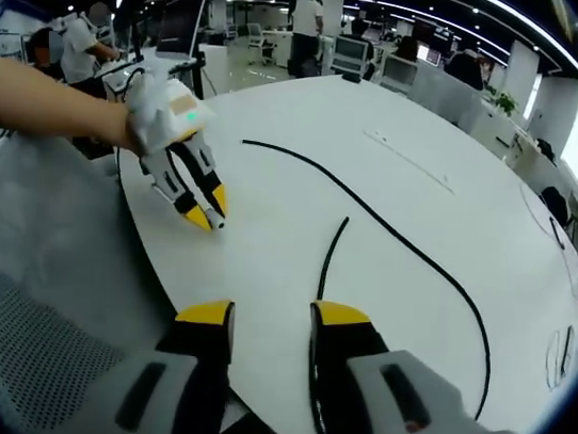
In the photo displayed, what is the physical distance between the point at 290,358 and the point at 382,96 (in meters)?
1.01

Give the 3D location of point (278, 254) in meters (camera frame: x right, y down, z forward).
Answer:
(-0.013, 0.050, 0.301)

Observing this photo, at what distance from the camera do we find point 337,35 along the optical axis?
1993 millimetres

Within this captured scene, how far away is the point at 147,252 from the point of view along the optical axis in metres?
0.28

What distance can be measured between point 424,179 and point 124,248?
60.8 centimetres

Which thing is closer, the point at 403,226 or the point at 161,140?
the point at 161,140

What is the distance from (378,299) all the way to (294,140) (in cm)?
37.7

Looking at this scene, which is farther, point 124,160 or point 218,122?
point 218,122

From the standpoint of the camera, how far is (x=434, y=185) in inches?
17.38

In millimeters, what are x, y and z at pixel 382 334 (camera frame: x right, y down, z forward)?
(117, 147, 236)

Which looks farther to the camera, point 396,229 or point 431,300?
point 396,229

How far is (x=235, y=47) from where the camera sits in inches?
155.98

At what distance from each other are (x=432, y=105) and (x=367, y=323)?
141.9 centimetres

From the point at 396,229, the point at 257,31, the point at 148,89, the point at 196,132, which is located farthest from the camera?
the point at 257,31

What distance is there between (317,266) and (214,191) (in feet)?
0.55

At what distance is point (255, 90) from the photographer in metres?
0.71

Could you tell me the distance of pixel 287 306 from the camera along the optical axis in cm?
25.5

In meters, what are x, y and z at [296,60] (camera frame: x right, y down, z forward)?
(0.163, -2.553, 3.034)

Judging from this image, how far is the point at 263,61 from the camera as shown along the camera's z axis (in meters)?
3.64

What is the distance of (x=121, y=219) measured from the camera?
309 mm

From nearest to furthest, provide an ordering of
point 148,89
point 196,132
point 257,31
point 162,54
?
point 148,89 < point 196,132 < point 162,54 < point 257,31

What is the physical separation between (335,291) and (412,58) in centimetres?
249.6

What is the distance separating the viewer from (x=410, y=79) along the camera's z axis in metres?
1.70
